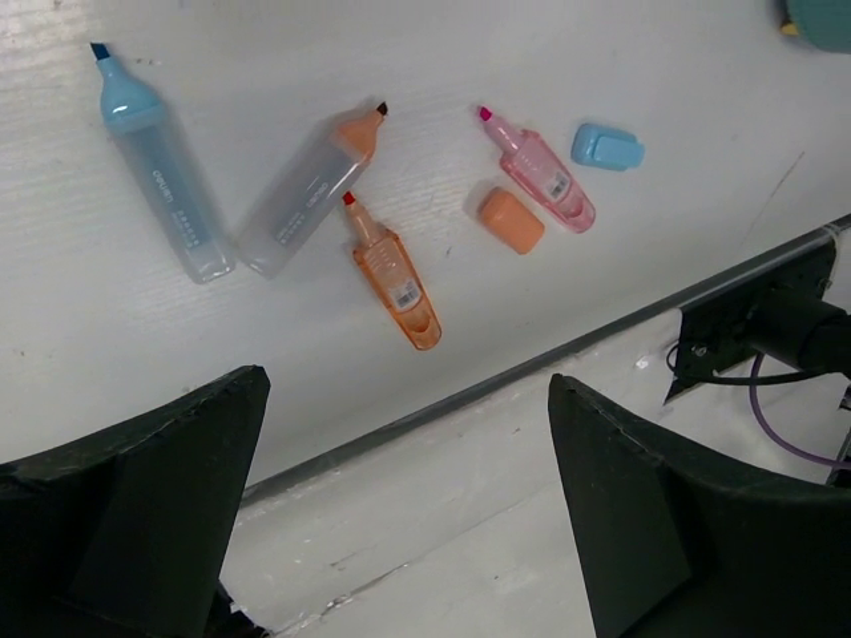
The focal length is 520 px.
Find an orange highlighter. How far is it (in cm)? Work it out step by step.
Pixel: (382, 258)
Edge pixels: (369, 283), (409, 256)
Size in pixels = √((409 - 369)² + (283 - 256)²) = 48 px
Real size ≈ 2.7 cm
Distance from the camera = focal length × real size / size in pixels = 520 × 2.7 / 48 = 29.2 cm
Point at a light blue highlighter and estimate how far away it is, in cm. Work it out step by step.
Pixel: (134, 112)
Edge pixels: (134, 172), (180, 147)
Size in pixels = √((180 - 134)² + (172 - 147)²) = 52 px
Real size ≈ 2.2 cm
Distance from the camera = focal length × real size / size in pixels = 520 × 2.2 / 52 = 22.0 cm
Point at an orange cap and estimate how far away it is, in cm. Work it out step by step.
Pixel: (503, 213)
Edge pixels: (498, 235), (524, 205)
Size in pixels = √((524 - 498)² + (235 - 205)²) = 40 px
Real size ≈ 2.3 cm
Distance from the camera = focal length × real size / size in pixels = 520 × 2.3 / 40 = 29.9 cm
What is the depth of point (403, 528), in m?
0.412
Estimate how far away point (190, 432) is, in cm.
10.4
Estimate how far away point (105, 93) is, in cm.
20.2
